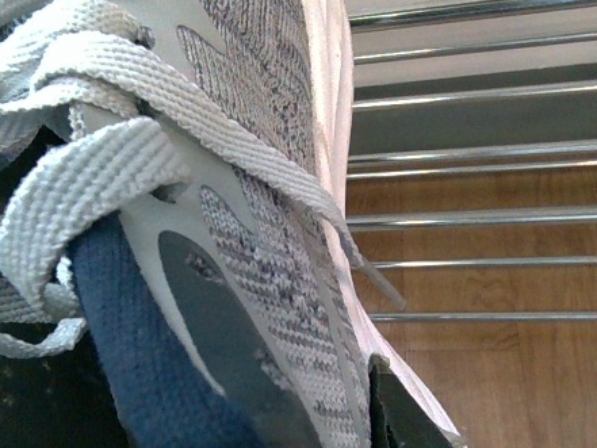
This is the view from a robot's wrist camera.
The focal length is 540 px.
Question: What distance separates the spot at pixel <152, 286> from the camera? I need it in centimetres. Digits only.
Answer: 6.1

Question: Depth estimate for the spot at pixel <172, 236>, please. I need it in centimetres. Digits only.
Answer: 6.5

Question: Between the spot at pixel <594, 368> and the spot at pixel <206, 175>, which is nearer the lens?
Answer: spot at pixel <206, 175>

Question: If you measured straight from the spot at pixel <152, 286> to the spot at pixel <38, 233> with a ruler, what would you get? I need it in centimetres. Digits only.
Answer: 1.6

Question: Please tell me the depth of the spot at pixel <38, 263> as seen from the camera. I need it in centimetres. Digits only.
Answer: 6.5

